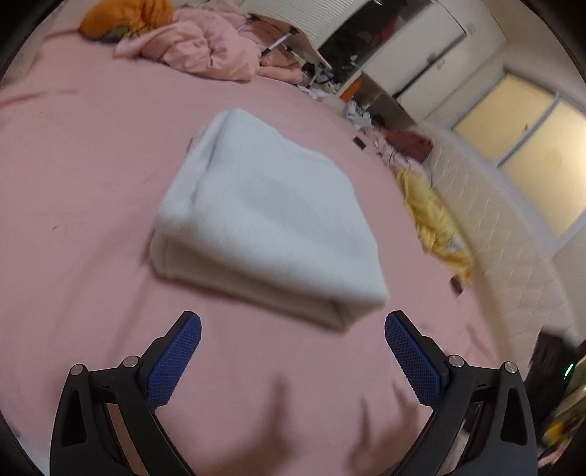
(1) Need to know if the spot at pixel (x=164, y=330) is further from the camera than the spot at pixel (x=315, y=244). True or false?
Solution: false
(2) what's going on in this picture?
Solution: a tilted view past two dark gripper fingers shows a soft white folded cloth item on a pink surface, with more fabric items in pink, orange and yellow lying near the edges.
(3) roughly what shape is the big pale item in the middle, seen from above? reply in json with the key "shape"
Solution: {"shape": "rectangular"}
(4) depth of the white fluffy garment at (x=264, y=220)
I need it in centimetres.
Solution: 16.8 centimetres
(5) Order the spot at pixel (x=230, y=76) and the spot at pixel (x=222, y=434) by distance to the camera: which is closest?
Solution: the spot at pixel (x=222, y=434)
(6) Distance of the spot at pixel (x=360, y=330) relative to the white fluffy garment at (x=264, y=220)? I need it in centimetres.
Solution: 17.7 centimetres
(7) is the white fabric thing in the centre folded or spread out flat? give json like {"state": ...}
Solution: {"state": "folded"}
